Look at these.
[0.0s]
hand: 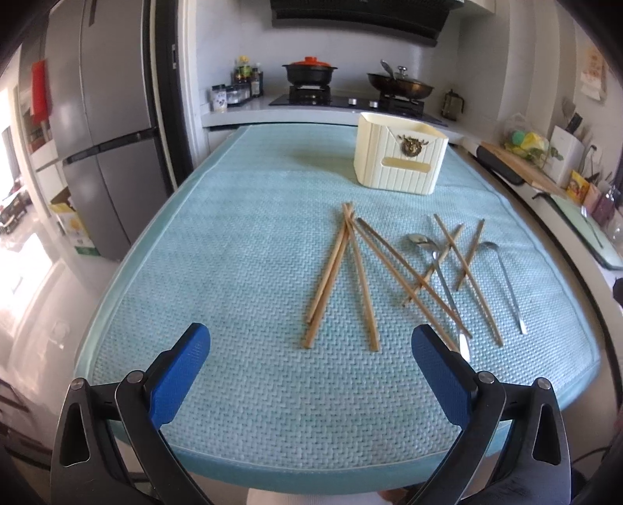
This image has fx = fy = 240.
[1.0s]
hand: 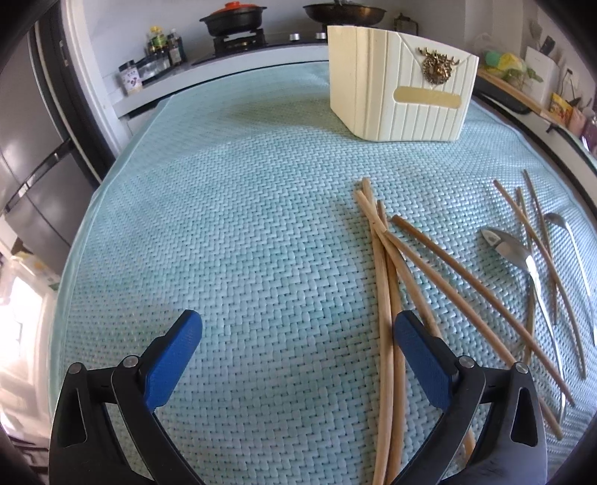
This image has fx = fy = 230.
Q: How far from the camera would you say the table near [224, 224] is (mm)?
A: Approx. 172mm
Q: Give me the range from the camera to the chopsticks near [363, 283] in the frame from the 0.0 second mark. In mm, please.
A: Approx. 262mm
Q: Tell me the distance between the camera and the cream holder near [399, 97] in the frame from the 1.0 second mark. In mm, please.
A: Approx. 177mm
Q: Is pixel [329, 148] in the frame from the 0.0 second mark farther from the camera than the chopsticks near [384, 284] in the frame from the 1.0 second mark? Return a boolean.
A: True
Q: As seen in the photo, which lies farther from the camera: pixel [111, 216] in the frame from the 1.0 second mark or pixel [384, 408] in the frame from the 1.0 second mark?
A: Pixel [111, 216] in the frame from the 1.0 second mark
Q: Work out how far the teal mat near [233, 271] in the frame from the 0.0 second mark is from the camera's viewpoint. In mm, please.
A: Approx. 275mm
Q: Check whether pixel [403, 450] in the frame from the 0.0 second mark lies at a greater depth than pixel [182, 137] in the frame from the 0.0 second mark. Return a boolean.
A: False
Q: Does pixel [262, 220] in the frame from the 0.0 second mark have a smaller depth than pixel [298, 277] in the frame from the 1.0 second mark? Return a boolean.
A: False
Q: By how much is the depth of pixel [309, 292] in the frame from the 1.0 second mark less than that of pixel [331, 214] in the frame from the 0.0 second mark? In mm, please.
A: 232mm
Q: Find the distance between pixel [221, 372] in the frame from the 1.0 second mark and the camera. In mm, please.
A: Approx. 110mm
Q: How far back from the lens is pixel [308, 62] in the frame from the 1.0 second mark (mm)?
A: Approx. 482mm
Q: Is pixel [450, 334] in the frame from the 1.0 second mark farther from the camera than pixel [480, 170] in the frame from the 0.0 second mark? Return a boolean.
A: False
